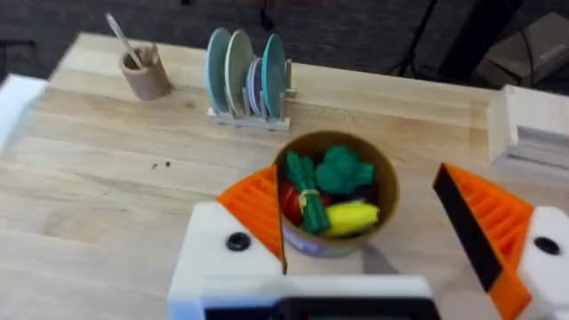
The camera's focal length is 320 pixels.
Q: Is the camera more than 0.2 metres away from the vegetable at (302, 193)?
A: Yes.
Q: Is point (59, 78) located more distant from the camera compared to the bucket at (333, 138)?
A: Yes.
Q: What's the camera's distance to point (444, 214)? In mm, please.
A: 432 millimetres or so.
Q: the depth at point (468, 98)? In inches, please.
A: Around 21.0 inches.
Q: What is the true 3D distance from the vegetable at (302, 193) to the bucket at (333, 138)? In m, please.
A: Looks like 0.075 metres.
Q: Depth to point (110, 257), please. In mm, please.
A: The camera is 404 millimetres from point (110, 257).
